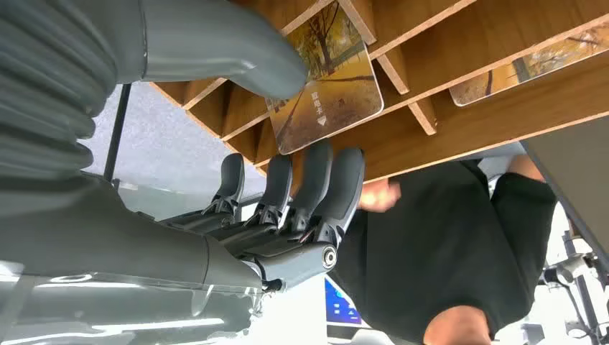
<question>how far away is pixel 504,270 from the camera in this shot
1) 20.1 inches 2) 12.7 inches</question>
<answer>1</answer>
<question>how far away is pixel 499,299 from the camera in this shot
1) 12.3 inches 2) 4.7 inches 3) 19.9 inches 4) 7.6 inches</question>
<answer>3</answer>
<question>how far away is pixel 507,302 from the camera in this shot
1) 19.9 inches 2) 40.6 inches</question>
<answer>1</answer>
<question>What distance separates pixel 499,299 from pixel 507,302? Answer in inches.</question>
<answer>0.6 inches</answer>
